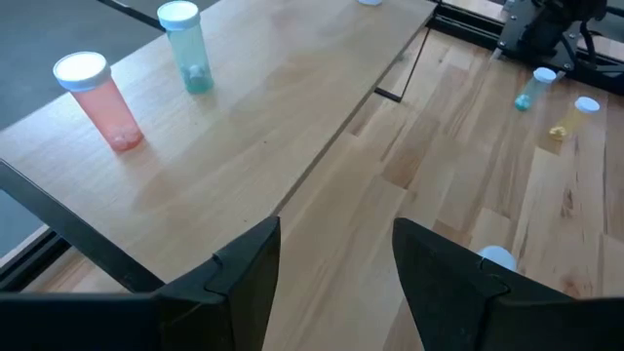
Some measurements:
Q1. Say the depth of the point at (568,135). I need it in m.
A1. 0.463 m

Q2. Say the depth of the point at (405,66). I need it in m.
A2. 0.530 m

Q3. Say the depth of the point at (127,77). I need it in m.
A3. 0.260 m

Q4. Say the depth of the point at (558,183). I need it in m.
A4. 0.411 m

